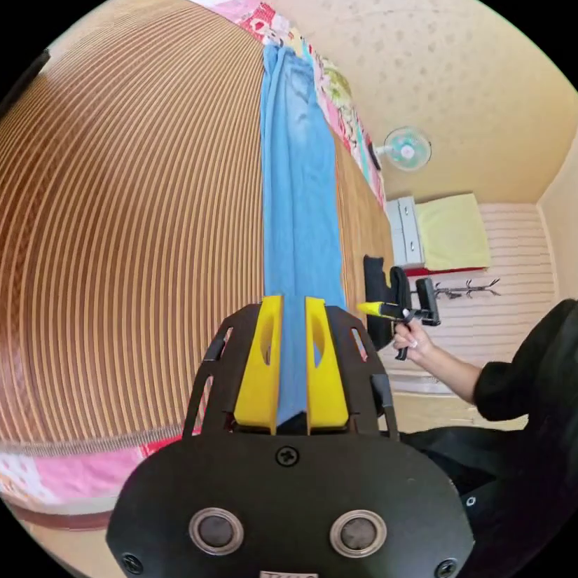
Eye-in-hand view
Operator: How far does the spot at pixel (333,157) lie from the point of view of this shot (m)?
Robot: roughly 0.514 meters
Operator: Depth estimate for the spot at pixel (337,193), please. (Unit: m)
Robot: roughly 0.519 meters
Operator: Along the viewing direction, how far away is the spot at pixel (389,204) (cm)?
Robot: roughly 209.0 centimeters
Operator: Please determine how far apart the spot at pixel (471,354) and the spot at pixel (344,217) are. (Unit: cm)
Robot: roughly 268.6 centimeters
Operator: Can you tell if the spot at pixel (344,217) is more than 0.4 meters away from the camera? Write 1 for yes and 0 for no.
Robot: 1
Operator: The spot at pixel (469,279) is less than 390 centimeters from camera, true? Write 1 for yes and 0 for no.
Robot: 1
